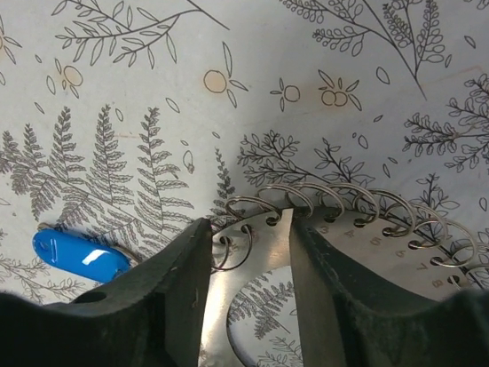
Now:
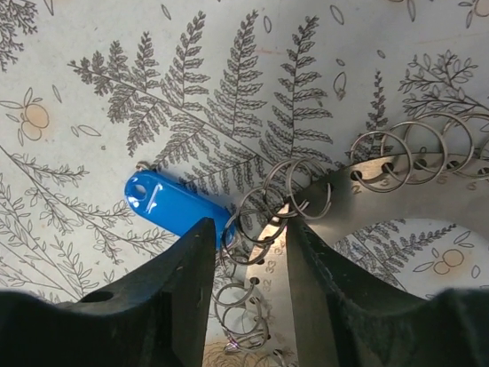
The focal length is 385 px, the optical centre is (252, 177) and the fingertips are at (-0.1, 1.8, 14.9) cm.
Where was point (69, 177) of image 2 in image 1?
out of view
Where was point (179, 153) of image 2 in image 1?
[74, 218]
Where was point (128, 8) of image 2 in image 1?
[10, 105]
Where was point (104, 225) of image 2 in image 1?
[27, 276]
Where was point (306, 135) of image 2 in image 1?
[171, 202]
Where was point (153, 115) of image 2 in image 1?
[47, 188]
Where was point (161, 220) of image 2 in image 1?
[73, 269]
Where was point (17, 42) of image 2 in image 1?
out of view
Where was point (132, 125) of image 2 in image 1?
[33, 196]
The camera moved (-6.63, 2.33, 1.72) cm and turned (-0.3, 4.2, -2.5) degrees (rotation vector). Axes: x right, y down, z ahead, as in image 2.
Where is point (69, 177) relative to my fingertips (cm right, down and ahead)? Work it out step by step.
In image 1: out of view, so can't triangulate
Depth ~ 16.3 cm
Right of the camera = (x - centre x) * depth / focal length = (69 - 252) * 16.3 / 385 = -7.7 cm
Down from the camera = (y - centre y) * depth / focal length = (177 - 177) * 16.3 / 385 = 0.0 cm
Offset = (right, down, depth) - fingertips = (-7.7, 0.0, 16.3) - (-0.1, 1.8, 14.9) = (-7.6, -1.8, 1.4) cm
Between the fingers? no
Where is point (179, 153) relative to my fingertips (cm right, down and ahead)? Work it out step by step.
In image 1: (74, 218)
Lens distortion: small
With the camera's turn undone = (74, 218) rotated by (0.3, -4.2, 2.5) degrees = (37, 209)
Disparity in x = 37 - 179 = -142 px
Pixels from centre = 37 - 252 = -215 px
Depth = (focal length * move right - pixels from centre * move ahead) / disparity = (385 * (-6.63) - (-215) * 1.72) / (-142) = (-2552.55 - (-369.8)) / (-142) = -2182.75 / (-142) = 15.4 cm
Right of the camera = (x - centre x) * depth / focal length = (179 - 252) * 15.4 / 385 = -2.9 cm
Down from the camera = (y - centre y) * depth / focal length = (153 - 177) * 15.4 / 385 = -1.0 cm
Offset = (right, down, depth) - fingertips = (-2.9, -1.0, 15.4) - (-0.1, 1.8, 14.9) = (-2.8, -2.8, 0.5) cm
Between the fingers? no
